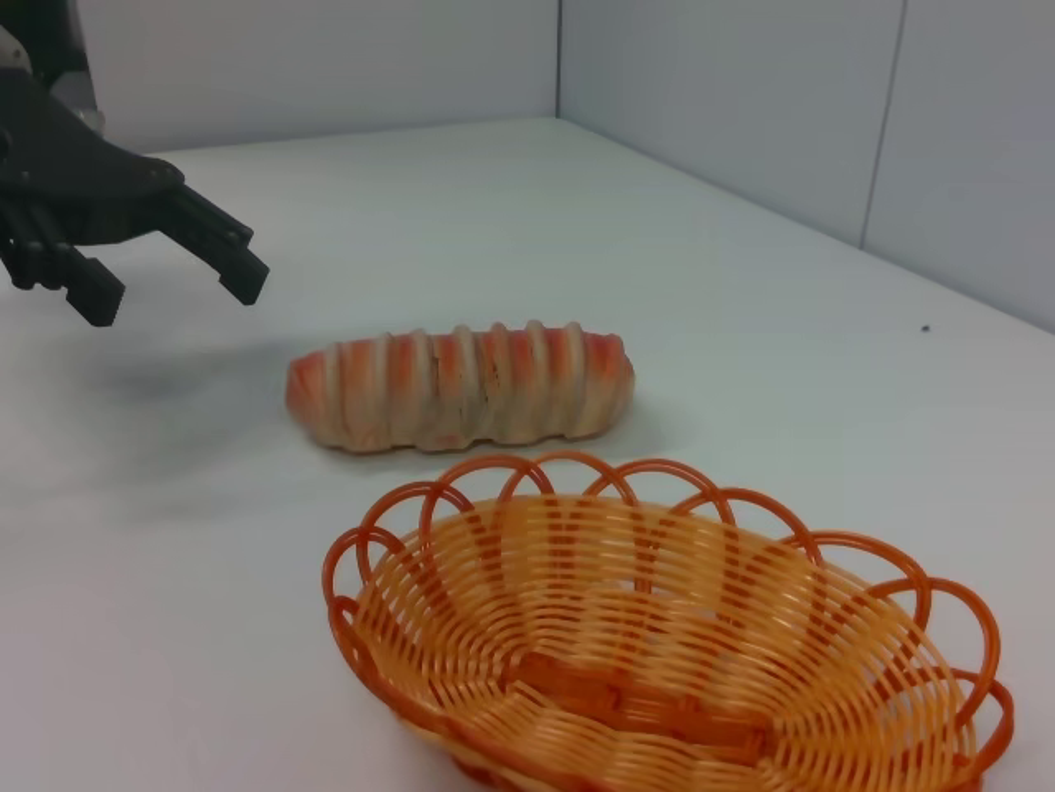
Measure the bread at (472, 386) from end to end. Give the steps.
Real size ≈ 14.7 cm
Opposite edges: (288, 404), (634, 372)
Size in pixels = √((634 − 288)² + (404 − 372)²) = 347 px
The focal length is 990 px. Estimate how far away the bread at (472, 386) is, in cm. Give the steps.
Distance from the camera = focal length × real size ÷ size in pixels = 990 × 14.7 ÷ 347 = 41.9 cm
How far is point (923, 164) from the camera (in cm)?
60.4
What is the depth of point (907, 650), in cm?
27.6
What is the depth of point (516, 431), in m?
0.41
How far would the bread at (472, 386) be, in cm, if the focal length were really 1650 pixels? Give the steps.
Distance from the camera = focal length × real size ÷ size in pixels = 1650 × 14.7 ÷ 347 = 69.9 cm
